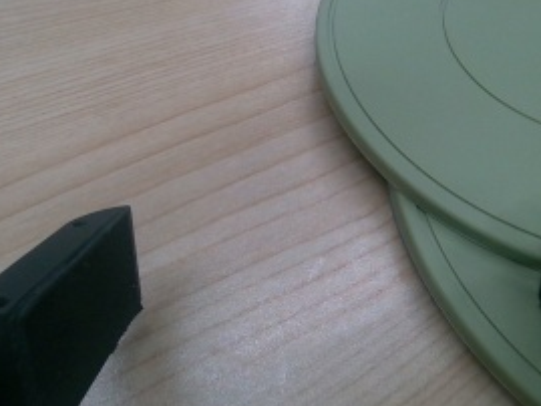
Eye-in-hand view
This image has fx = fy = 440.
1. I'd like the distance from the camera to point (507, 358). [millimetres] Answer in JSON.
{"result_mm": 95}
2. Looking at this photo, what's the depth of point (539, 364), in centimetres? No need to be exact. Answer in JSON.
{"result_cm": 9}
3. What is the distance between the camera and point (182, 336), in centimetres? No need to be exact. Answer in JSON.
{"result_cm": 10}
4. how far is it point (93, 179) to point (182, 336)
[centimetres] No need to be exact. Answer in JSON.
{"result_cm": 5}
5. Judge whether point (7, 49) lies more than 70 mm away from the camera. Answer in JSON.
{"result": true}
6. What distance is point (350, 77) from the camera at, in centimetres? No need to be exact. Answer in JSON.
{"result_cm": 12}
